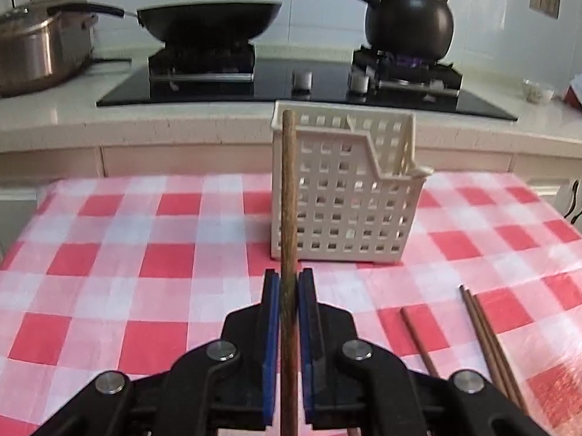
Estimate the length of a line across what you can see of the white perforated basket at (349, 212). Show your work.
True span ≈ 16.4 cm
Edge pixels: (347, 261), (353, 106)
Apparent span = sqrt((353 - 347)^2 + (261 - 106)^2) = 155 px
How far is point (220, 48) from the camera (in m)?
0.67
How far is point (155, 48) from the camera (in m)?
0.96
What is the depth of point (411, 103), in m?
0.62
